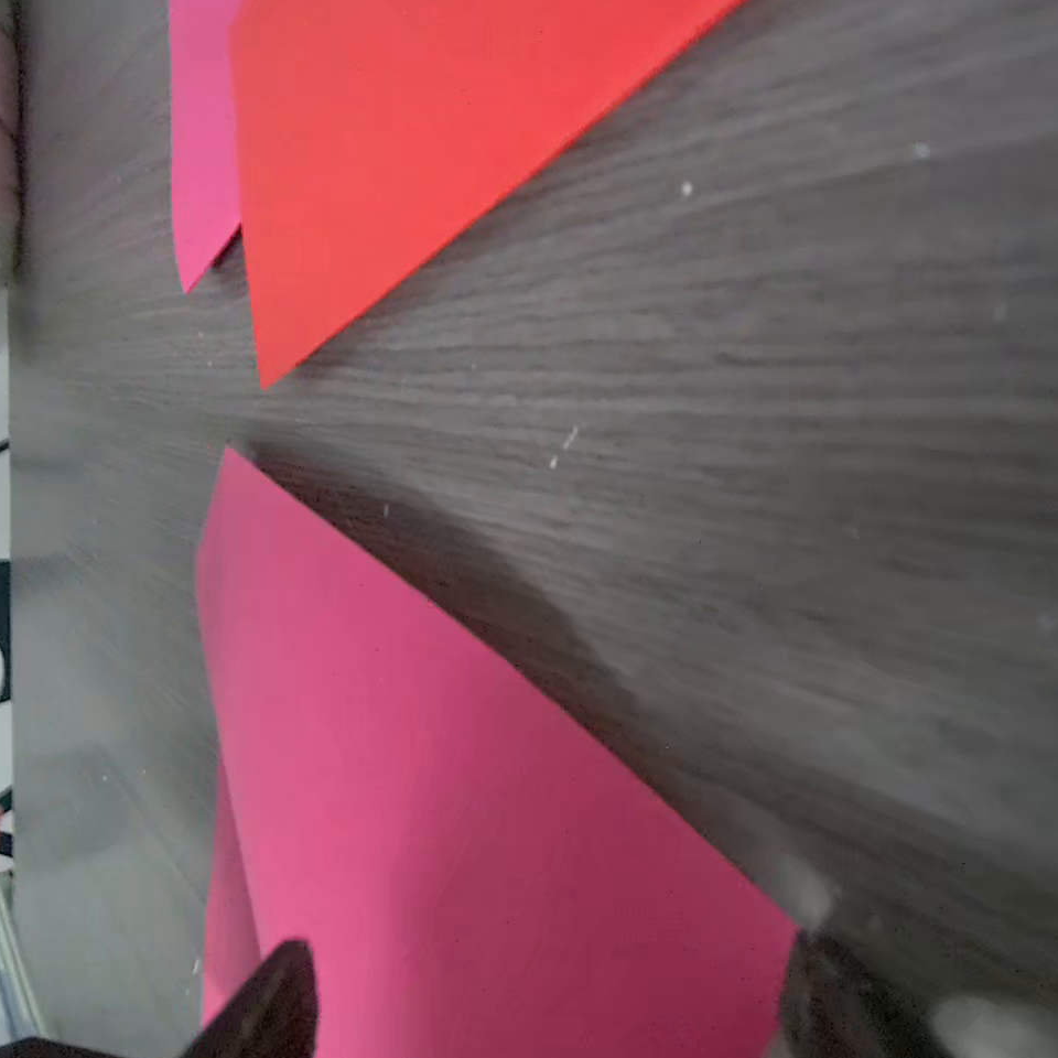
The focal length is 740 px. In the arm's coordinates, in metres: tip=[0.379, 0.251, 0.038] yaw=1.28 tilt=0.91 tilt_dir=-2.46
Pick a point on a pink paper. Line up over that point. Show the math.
Pink paper: pixel (205, 19)
Spot straight below the gripper: (690, 917)
Gap right in the image ~ -0.172 m
Gap up in the image ~ 0.200 m
Image right, in the arm's axes = (cos(yaw), sin(yaw)) = (cos(1.28), sin(1.28)) = (0.287, 0.958)
Image up, in the arm's axes = (-sin(yaw), cos(yaw)) = (-0.958, 0.287)
Move = gap right * image right + gap up * image up = -0.172 * (0.287, 0.958) + 0.200 * (-0.958, 0.287) = (-0.241, -0.107) m
Goal = tip + move = (0.379, 0.251) + (-0.241, -0.107) = (0.138, 0.144) m
Distance to move = sqrt((-0.241)**2 + (-0.107)**2) = 0.264 m
Lined up before moving (within 0.02 m)? 0.264 >= 0.02, so no
